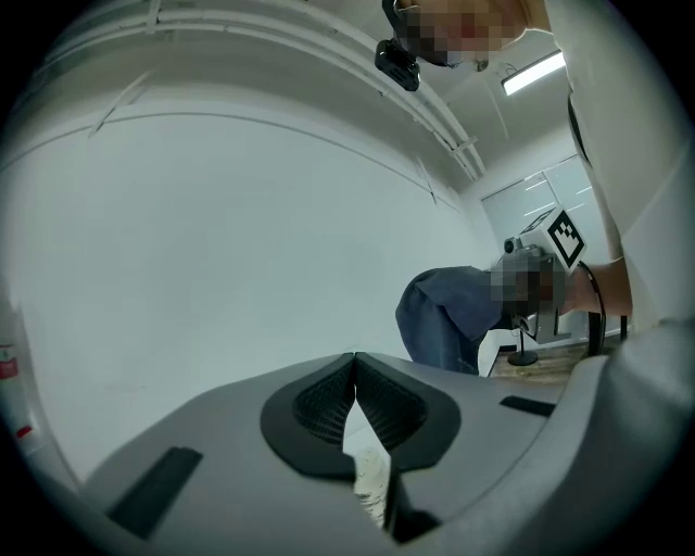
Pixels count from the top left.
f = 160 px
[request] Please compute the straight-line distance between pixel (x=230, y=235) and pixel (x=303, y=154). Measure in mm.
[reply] 563 millimeters
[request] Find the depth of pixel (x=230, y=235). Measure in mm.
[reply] 449 millimeters
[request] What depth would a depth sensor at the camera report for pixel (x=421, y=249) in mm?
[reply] 1017 millimeters
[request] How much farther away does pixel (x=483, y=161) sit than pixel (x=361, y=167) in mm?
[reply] 884 millimeters
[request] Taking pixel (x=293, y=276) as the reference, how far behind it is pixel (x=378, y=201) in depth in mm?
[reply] 373 millimeters
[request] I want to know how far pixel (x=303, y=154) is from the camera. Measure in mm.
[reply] 704 millimeters
